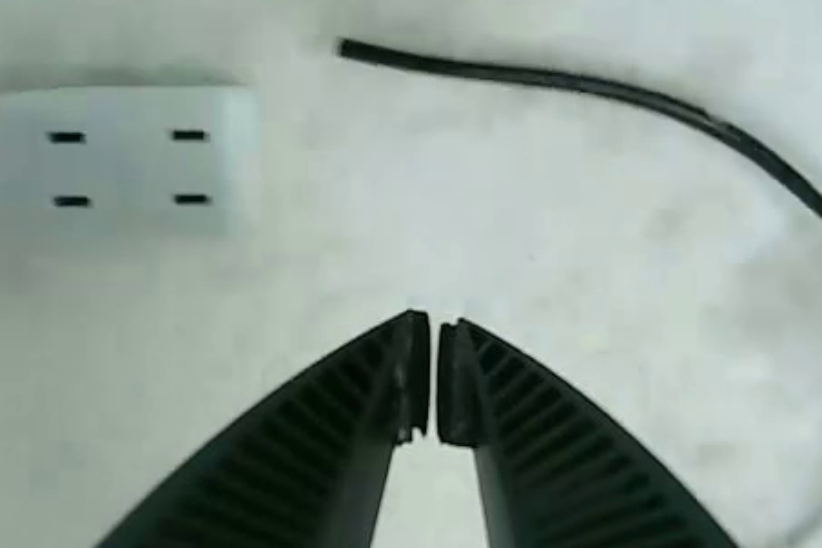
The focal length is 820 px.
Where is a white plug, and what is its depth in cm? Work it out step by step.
Pixel: (78, 156)
Edges: (107, 88), (107, 229)
Span in pixels = 229 - 88 = 141 px
Actual span ≈ 3.2 cm
Distance from the camera = focal length × actual span / span in pixels = 820 × 3.2 / 141 = 18.6 cm
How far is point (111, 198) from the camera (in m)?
0.185
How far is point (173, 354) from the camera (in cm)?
19.7
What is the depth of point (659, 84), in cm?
18.3
